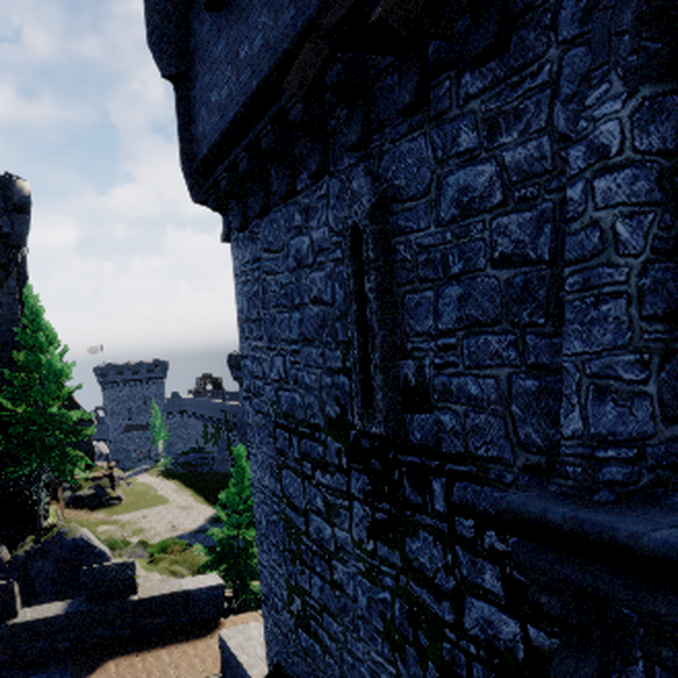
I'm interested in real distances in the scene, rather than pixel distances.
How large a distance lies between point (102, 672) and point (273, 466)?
8.26m

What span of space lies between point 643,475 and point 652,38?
2.50m

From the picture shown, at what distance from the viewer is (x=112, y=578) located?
16.1m

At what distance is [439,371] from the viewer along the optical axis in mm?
6010

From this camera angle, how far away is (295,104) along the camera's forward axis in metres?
7.74

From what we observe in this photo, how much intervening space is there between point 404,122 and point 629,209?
2.74 meters

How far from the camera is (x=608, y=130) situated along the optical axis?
4150 mm

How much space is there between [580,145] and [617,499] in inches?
84.1

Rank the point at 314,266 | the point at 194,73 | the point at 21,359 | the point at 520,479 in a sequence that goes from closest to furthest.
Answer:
the point at 520,479
the point at 314,266
the point at 194,73
the point at 21,359

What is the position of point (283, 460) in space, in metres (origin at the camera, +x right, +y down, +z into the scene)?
(-0.86, 1.87, 9.78)

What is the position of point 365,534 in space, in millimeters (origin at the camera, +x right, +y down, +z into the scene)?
(295, 2281, 7472)

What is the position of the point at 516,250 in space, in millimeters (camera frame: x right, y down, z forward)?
(1264, -611, 5082)

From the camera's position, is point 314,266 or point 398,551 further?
point 314,266

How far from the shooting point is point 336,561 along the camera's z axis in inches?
324

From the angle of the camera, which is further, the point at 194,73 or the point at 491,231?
the point at 194,73

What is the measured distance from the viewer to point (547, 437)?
485 cm

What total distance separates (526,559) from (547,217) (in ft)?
7.57

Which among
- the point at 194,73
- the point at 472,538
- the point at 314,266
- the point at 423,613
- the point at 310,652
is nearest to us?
the point at 472,538

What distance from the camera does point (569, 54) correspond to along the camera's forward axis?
459cm

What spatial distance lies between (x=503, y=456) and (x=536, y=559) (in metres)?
1.13

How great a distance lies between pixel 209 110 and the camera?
1060 centimetres

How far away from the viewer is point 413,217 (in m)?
6.29
